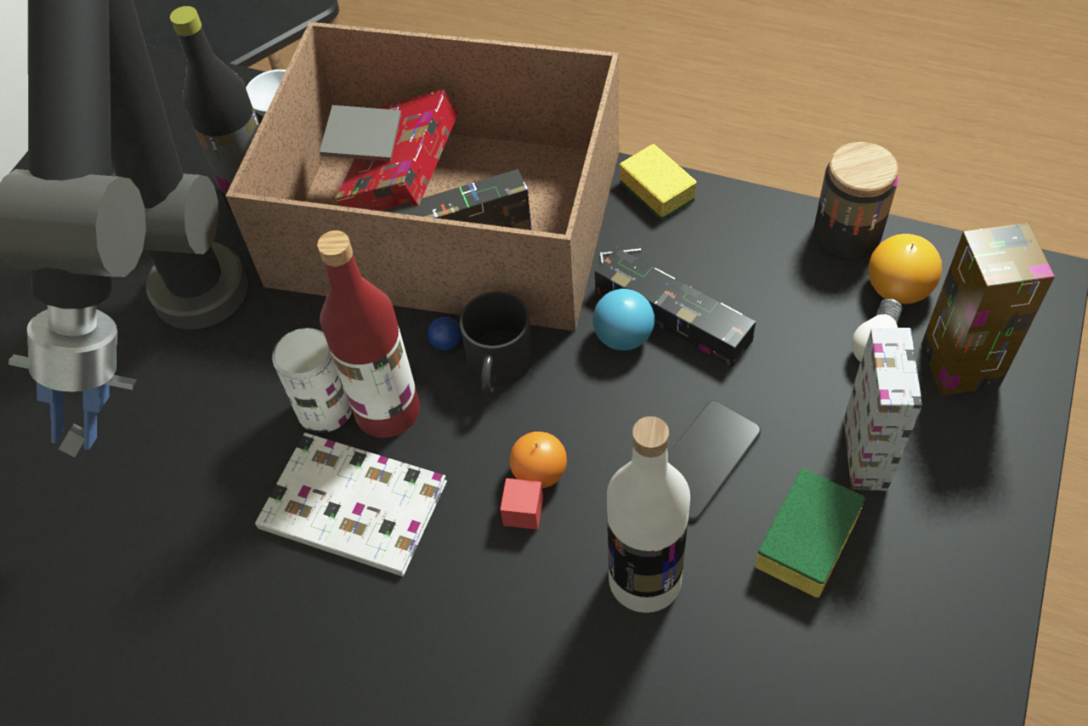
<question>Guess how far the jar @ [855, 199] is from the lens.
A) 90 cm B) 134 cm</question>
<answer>B)</answer>
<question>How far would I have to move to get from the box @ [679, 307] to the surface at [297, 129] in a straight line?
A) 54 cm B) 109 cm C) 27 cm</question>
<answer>A)</answer>
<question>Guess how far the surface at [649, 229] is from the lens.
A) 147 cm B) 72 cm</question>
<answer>A)</answer>
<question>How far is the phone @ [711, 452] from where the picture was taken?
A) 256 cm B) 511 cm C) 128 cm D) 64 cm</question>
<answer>C)</answer>
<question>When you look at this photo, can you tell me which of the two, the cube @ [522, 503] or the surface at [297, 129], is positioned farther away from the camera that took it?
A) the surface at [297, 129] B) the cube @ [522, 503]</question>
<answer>A)</answer>
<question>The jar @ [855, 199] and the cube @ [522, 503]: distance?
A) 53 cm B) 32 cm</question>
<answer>A)</answer>
